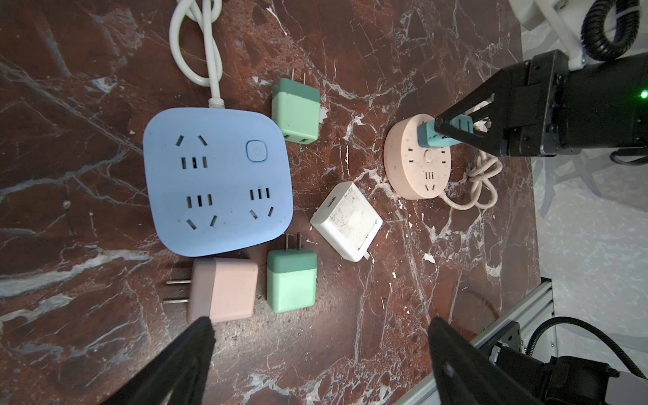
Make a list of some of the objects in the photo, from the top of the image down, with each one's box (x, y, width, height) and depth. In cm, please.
- green charger: [271, 78, 49, 66], 20.2 cm
- round pink power strip: [384, 114, 67, 86], 27.4 cm
- white charger: [310, 181, 73, 81], 22.0 cm
- green charger: [267, 234, 50, 79], 19.6 cm
- pink charger: [163, 258, 95, 65], 16.7 cm

